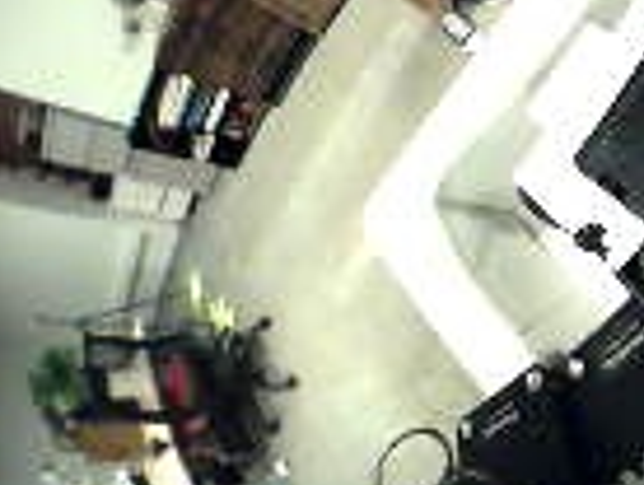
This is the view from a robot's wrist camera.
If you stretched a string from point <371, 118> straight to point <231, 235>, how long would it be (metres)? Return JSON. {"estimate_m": 1.5}
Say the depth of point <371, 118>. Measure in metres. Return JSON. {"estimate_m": 1.6}
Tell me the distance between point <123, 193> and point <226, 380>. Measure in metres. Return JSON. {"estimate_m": 1.6}
